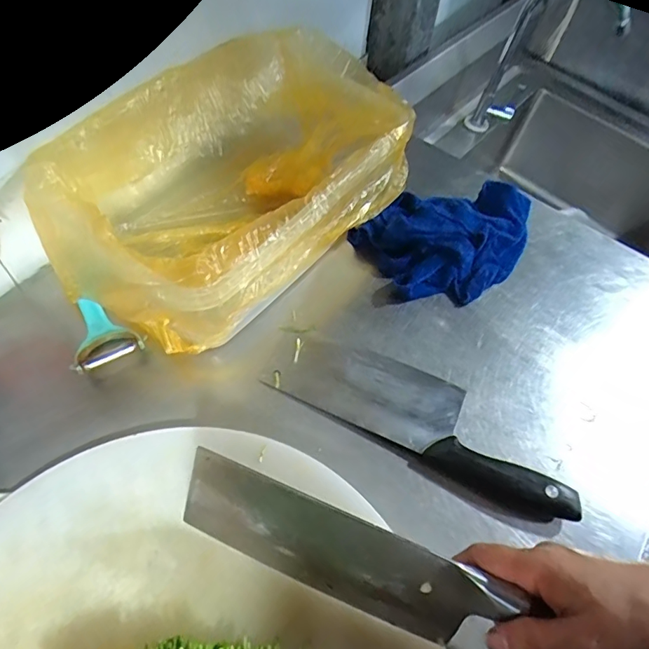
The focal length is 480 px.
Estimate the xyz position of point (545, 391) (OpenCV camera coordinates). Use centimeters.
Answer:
(21.7, 6.6, 47.1)

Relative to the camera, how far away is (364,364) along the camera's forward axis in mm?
463

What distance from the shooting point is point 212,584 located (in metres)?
0.340

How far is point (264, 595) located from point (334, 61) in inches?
20.35

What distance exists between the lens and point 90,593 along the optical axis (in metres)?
0.331

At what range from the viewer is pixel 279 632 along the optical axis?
0.326 m

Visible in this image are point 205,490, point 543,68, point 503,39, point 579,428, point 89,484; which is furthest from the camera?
point 543,68

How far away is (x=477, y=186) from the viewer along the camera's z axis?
1.937 ft

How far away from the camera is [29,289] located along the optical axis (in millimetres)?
509

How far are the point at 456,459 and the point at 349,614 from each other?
0.148 metres

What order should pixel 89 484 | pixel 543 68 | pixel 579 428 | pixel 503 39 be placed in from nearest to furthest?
pixel 89 484 → pixel 579 428 → pixel 503 39 → pixel 543 68

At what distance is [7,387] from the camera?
0.500 m

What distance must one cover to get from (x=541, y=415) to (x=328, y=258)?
0.889 ft

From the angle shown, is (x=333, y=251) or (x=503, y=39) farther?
(x=503, y=39)

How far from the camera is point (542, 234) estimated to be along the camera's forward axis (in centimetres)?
57.6

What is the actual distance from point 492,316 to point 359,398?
179 mm

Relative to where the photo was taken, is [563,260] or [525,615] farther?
[563,260]

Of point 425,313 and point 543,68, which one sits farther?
point 543,68

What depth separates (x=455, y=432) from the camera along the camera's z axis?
424 millimetres

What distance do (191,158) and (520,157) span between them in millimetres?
1005

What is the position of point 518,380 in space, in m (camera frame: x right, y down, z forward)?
(0.191, 0.055, 0.472)

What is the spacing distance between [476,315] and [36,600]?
1.463 ft

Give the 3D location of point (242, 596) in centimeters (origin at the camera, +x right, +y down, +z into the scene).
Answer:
(-5.7, 19.1, 33.7)
